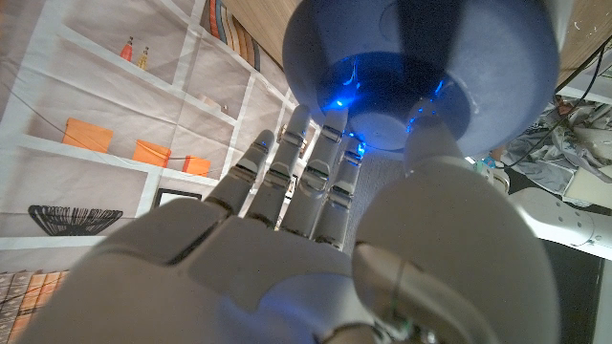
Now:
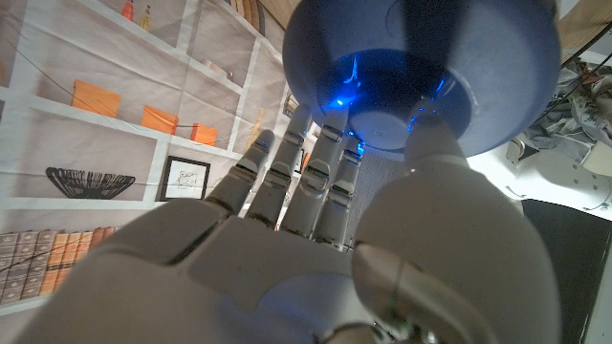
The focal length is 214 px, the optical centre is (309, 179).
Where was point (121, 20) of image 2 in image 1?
[120, 61]
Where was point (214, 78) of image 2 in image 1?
[209, 112]
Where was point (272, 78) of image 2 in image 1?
[266, 110]
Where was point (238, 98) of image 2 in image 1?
[232, 130]
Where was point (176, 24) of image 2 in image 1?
[173, 63]
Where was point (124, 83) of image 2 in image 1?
[118, 119]
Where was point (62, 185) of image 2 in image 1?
[44, 223]
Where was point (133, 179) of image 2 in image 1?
[120, 213]
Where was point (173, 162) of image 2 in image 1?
[163, 195]
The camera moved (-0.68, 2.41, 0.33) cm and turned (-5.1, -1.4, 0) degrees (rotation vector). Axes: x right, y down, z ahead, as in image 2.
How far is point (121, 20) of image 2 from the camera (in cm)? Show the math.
In image 1: (120, 61)
Lens distortion: small, but non-square pixels can throw off triangulation
Depth by eye ≈ 36.6 cm
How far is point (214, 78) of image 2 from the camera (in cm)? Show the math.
In image 1: (209, 112)
Lens distortion: small, but non-square pixels can throw off triangulation
Depth by eye ≈ 51.2 cm
